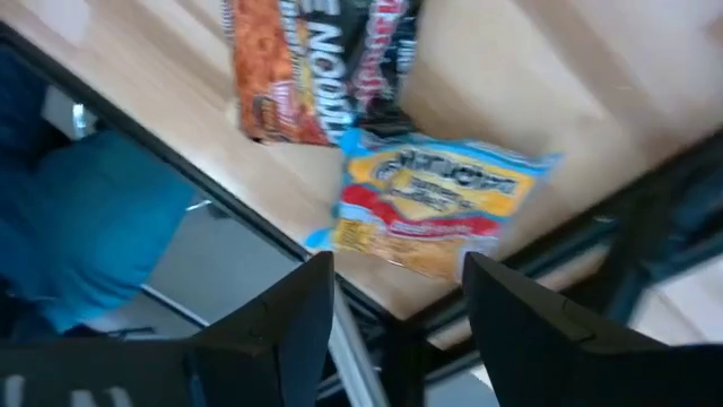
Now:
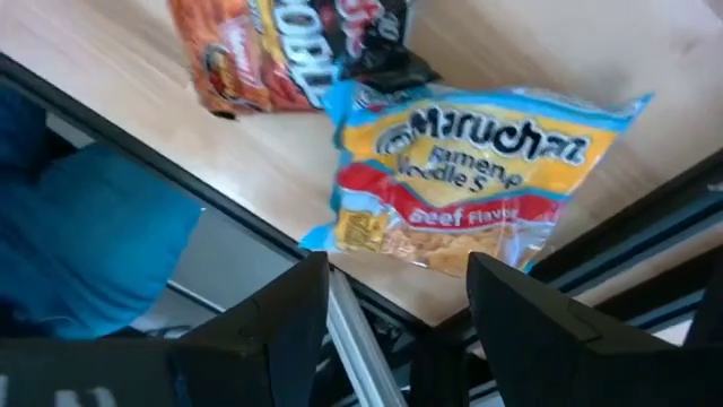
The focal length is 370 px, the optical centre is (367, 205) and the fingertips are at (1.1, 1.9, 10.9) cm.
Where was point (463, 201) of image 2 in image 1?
[431, 217]
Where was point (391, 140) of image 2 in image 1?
[381, 170]
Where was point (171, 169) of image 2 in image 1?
[193, 172]
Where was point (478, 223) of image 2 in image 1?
[441, 234]
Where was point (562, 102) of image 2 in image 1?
[499, 153]
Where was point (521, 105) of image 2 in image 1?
[472, 154]
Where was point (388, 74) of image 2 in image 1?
[384, 124]
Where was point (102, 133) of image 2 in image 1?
[139, 140]
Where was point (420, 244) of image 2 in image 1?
[397, 248]
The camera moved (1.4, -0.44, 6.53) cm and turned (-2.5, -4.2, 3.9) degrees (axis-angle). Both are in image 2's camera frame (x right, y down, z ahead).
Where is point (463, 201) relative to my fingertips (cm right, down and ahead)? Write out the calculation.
Match in image 1: (431, 217)
Lens distortion: small
Corrected for the turn = (431, 217) rotated by (2.5, 4.2, -3.9) degrees = (459, 196)
Disparity in y = 196 - 201 = -5 px, too small to triangulate
Estimated depth ≈ 17.7 cm
Right of the camera = (x - centre x) * depth / focal length = (463 - 367) * 17.7 / 370 = 4.6 cm
Down from the camera = (y - centre y) * depth / focal length = (201 - 205) * 17.7 / 370 = -0.2 cm
Offset = (right, down, depth) - fingertips = (4.6, -0.2, 17.7) - (1.1, 1.9, 10.9) = (3.5, -2.1, 6.8) cm
Would the fingertips close on that exact spot? no
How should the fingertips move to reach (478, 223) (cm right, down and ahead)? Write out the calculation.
Match in image 1: (441, 234)
Lens distortion: small, but the point shifts too little to triangulate reliably
Estimated depth ≈ 18.5 cm
Right of the camera = (x - centre x) * depth / focal length = (478 - 367) * 18.5 / 370 = 5.5 cm
Down from the camera = (y - centre y) * depth / focal length = (223 - 205) * 18.5 / 370 = 0.9 cm
Offset = (right, down, depth) - fingertips = (5.5, 0.9, 18.5) - (1.1, 1.9, 10.9) = (4.4, -1.0, 7.6) cm
Would the fingertips close on that exact spot? no
